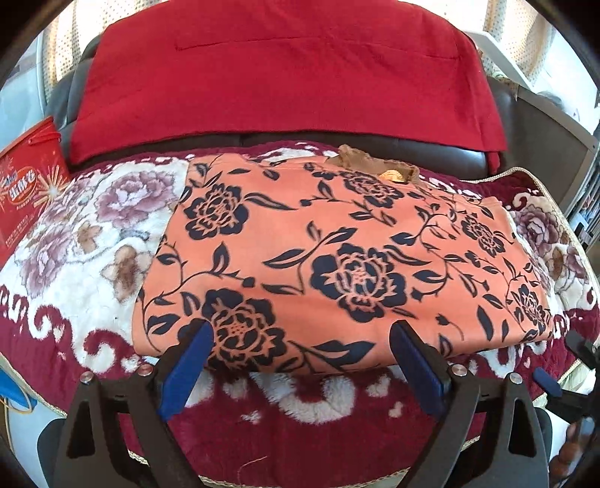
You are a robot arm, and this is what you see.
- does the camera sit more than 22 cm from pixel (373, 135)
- yes
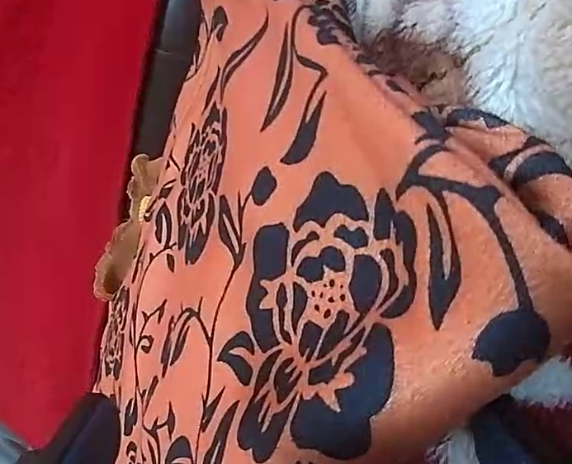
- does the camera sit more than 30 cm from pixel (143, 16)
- yes
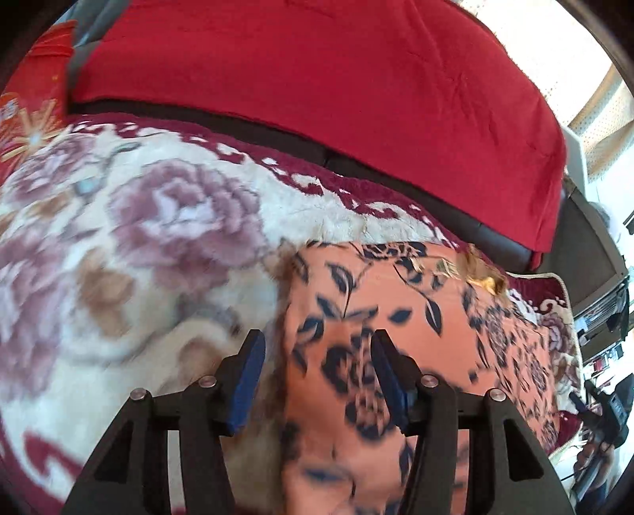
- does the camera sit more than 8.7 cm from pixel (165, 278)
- yes
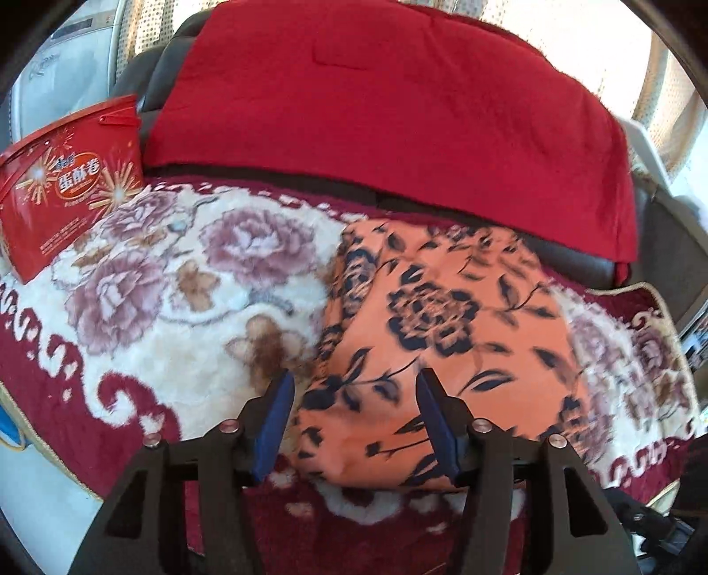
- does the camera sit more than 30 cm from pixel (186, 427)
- no
